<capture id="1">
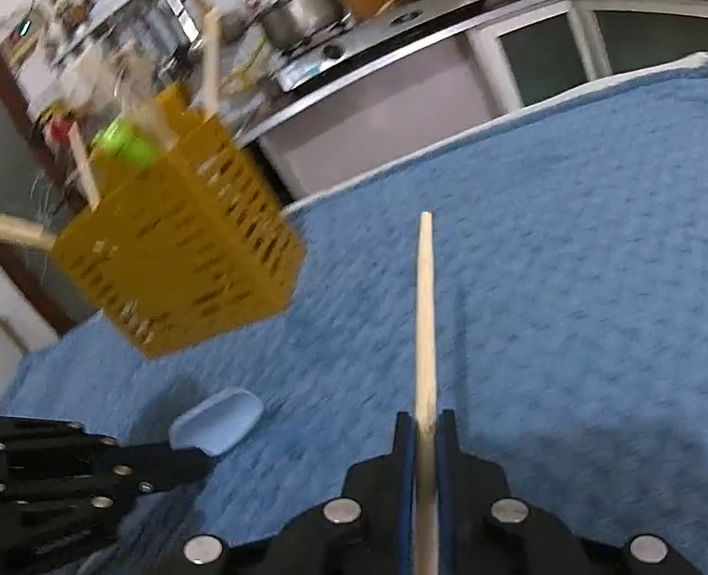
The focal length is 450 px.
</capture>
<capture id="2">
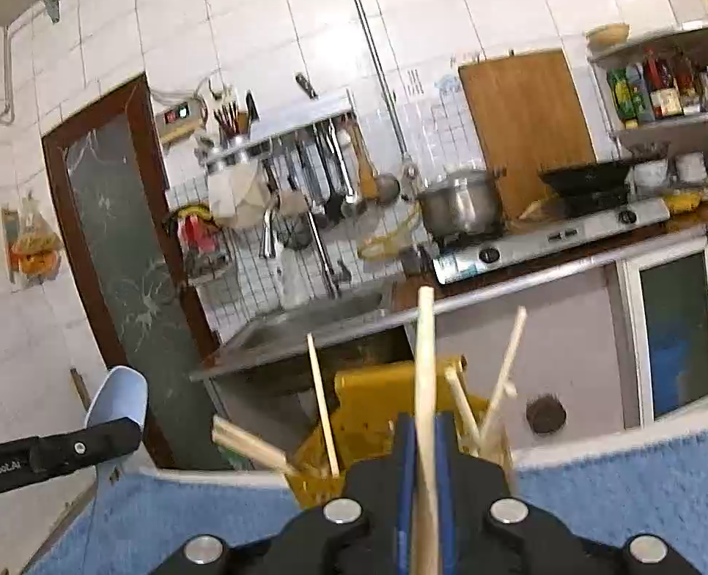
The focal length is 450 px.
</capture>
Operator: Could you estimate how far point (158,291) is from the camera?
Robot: 71.2 inches.
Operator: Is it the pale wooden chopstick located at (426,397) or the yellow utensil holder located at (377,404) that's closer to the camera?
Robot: The pale wooden chopstick.
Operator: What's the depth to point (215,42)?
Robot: 61.6 inches.
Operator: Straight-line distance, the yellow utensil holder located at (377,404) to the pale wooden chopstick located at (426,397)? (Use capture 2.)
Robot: 9.1 inches.
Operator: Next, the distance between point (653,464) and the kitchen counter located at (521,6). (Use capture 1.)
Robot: 46.3 inches.
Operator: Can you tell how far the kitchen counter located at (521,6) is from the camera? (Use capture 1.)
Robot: 36.7 inches.
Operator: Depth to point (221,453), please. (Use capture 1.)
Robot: 8.5 inches.
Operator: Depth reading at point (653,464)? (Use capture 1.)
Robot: 4.3 inches.
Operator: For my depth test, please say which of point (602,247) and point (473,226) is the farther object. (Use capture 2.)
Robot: Point (473,226).
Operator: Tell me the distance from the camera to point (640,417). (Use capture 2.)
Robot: 43.7 inches.
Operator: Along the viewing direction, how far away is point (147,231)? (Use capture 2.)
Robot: 69.2 inches.
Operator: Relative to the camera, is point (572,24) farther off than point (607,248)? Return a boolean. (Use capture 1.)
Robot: True
